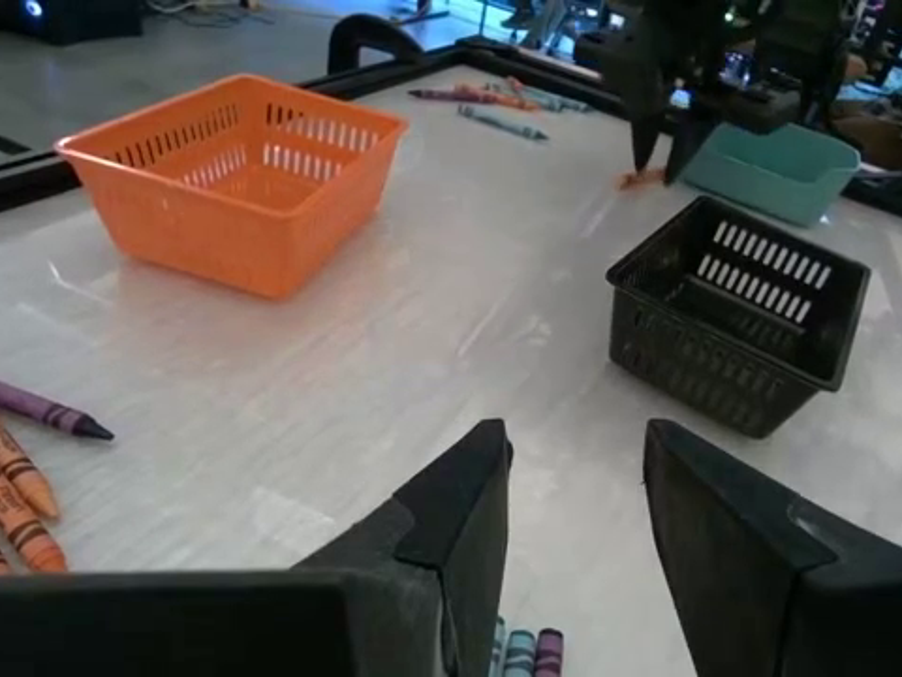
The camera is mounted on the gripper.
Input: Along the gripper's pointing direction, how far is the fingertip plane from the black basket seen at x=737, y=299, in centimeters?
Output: 28.7 centimeters
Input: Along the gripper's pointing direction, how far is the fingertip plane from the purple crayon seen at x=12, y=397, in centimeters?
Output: 9.9 centimeters
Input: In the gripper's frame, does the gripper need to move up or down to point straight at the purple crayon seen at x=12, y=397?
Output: Down
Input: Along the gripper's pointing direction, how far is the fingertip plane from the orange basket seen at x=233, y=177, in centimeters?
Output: 30.3 centimeters
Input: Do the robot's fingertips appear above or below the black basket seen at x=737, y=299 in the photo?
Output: Below
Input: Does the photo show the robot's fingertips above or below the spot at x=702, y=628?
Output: Above
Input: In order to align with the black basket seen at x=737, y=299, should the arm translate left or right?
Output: Right
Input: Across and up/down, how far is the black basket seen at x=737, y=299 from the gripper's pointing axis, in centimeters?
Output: 13.1 centimeters right, then 5.3 centimeters down
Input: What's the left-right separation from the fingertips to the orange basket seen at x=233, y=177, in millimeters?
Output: 195 millimeters left
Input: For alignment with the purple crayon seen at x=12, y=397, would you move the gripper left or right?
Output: Left
